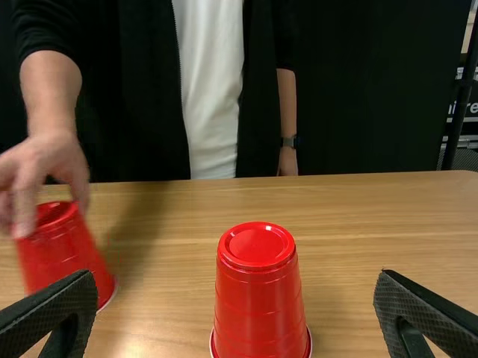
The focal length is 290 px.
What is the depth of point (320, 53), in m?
0.669
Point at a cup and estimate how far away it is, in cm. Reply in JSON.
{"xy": [259, 317], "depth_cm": 22.1}
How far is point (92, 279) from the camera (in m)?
0.094
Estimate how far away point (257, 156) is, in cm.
65.2
